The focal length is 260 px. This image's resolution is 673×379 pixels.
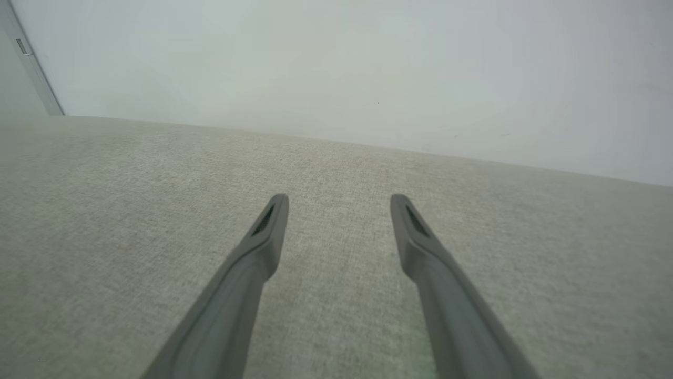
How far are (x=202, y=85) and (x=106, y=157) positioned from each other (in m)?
0.32

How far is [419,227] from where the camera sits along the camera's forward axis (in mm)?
90

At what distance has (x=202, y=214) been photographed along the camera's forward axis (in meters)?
0.16

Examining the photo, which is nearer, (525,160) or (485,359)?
(485,359)

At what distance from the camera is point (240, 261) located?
7.9 cm

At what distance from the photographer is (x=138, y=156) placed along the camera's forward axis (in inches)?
9.22

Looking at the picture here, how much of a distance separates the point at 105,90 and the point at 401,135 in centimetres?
68.0

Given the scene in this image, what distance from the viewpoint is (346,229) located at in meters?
0.15

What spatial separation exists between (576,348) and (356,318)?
0.09 m

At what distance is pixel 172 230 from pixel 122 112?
641 millimetres

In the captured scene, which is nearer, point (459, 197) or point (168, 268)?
point (168, 268)

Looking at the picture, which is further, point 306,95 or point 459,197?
point 306,95

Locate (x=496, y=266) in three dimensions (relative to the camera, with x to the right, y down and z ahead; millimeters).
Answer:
(81, 40, 128)

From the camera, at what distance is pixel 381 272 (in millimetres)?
124

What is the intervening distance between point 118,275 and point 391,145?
400mm

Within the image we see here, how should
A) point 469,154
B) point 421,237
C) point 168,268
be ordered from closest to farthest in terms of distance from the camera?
point 421,237 → point 168,268 → point 469,154

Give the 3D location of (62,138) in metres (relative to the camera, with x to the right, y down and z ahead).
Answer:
(-0.319, -0.058, 0.285)

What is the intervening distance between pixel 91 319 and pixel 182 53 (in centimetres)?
52.0

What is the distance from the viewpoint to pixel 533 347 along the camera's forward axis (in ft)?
0.31

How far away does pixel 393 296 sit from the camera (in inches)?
4.44

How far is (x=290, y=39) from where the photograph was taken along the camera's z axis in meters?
0.41

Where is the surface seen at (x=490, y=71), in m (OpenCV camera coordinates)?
(0.216, -0.163, 0.354)

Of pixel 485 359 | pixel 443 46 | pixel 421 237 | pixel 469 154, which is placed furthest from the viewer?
pixel 469 154
